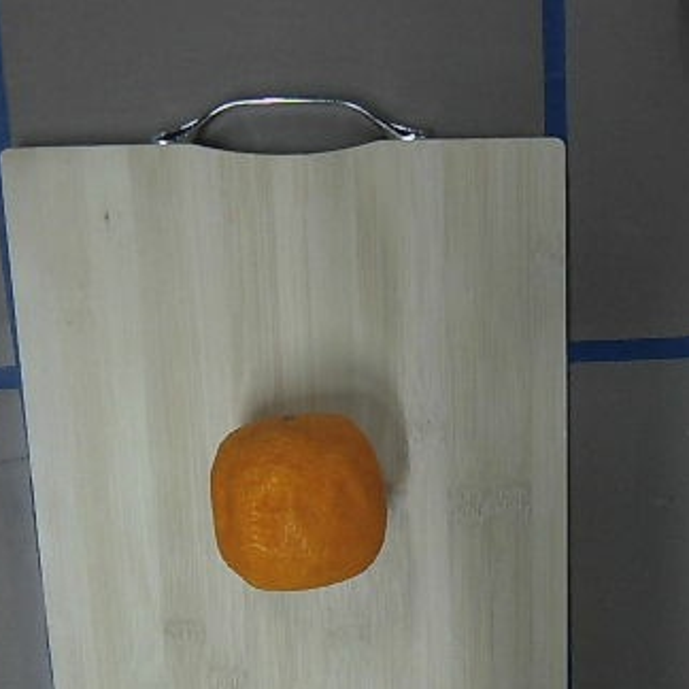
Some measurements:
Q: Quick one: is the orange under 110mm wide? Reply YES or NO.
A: YES
